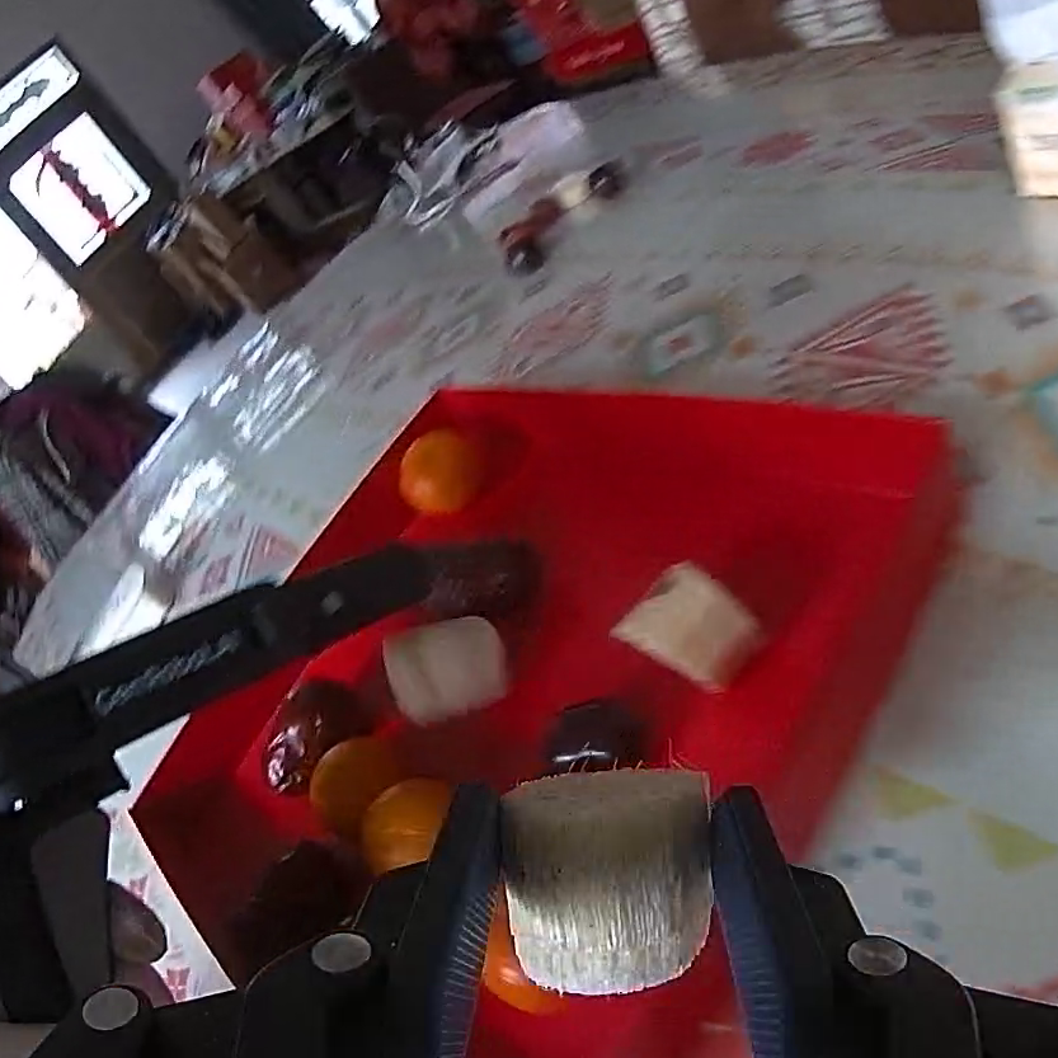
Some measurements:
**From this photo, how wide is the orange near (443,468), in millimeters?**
36 millimeters

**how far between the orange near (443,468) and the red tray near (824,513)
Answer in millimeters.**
158 millimeters

